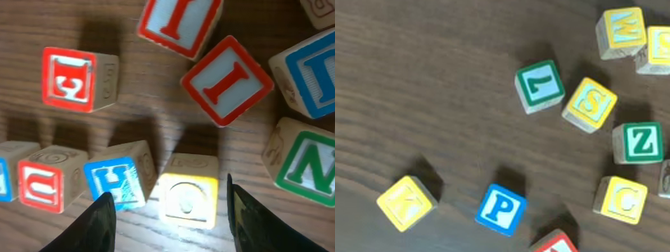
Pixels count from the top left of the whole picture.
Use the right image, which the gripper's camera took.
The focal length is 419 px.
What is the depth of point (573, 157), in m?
0.343
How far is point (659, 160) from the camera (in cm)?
31.6
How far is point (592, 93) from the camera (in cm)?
31.7
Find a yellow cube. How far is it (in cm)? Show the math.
Location: (406, 202)
Opposite edges: (387, 218), (424, 188)
Size in pixels = sqrt((424 - 387)^2 + (218 - 188)^2) = 48 px
Physical size: about 3.4 cm
Distance = focal length * physical size / size in pixels = 419 * 3.4 / 48 = 29.7 cm
